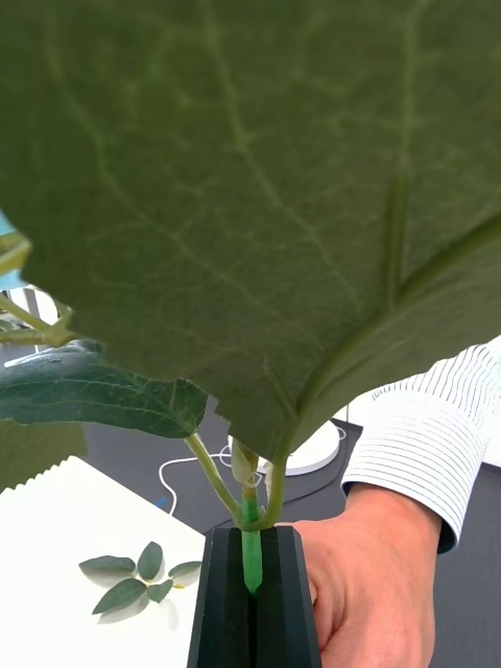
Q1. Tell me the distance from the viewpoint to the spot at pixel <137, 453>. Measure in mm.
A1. 1966 mm

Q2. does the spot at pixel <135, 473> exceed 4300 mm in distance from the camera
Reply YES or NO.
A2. NO

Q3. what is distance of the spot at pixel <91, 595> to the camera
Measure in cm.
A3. 45.1 cm

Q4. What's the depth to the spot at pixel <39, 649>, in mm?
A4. 398 mm

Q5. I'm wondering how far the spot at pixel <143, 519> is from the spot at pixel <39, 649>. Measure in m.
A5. 0.183 m

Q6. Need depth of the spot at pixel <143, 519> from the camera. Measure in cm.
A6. 56.1 cm

